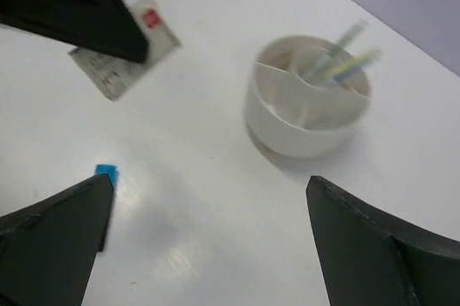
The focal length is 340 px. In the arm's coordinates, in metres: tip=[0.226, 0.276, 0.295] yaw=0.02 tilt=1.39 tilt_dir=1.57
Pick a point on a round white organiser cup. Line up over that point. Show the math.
Round white organiser cup: at (301, 119)
Spot straight below the gripper: (197, 276)
Offset right in the image ≈ 0.113 m
Offset up in the image ≈ 0.160 m
Image right, in the arm's axes = (cos(yaw), sin(yaw)) = (cos(0.02), sin(0.02)) = (1.000, 0.020)
Image up, in the arm's axes = (-sin(yaw), cos(yaw)) = (-0.020, 1.000)
Move = offset right * image right + offset up * image up = 0.113 * (1.000, 0.020) + 0.160 * (-0.020, 1.000) = (0.110, 0.162) m
Goal = tip + move = (0.226, 0.276) + (0.110, 0.162) = (0.336, 0.438) m
Distance to move = sqrt(0.110^2 + 0.162^2) = 0.196 m
Lined up before moving (within 0.02 m)? 0.196 >= 0.02, so no
